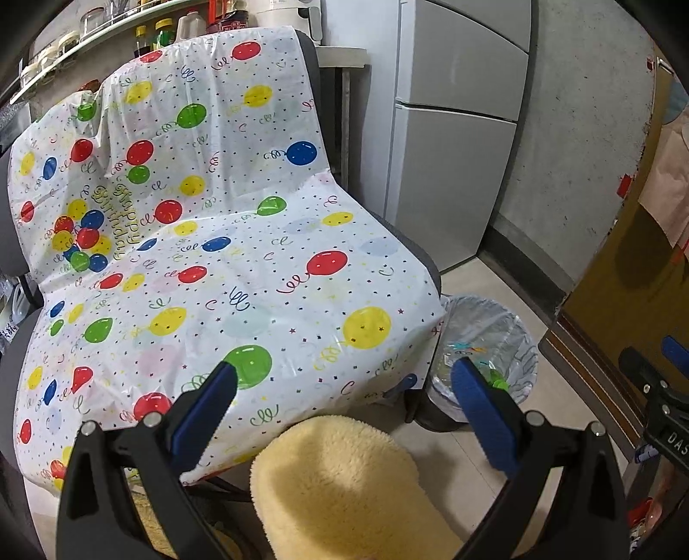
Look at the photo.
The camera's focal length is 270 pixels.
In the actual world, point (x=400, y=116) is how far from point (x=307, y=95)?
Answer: 21.3 cm.
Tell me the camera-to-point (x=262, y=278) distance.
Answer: 30.4 cm.
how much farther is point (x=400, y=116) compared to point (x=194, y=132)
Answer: 14.0 cm.
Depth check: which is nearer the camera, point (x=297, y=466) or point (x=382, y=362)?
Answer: Point (x=297, y=466).
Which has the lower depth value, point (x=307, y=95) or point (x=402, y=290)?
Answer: Point (x=402, y=290).
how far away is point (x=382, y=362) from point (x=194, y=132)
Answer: 44.5 cm.
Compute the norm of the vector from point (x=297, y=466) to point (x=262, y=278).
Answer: 21.0 cm.
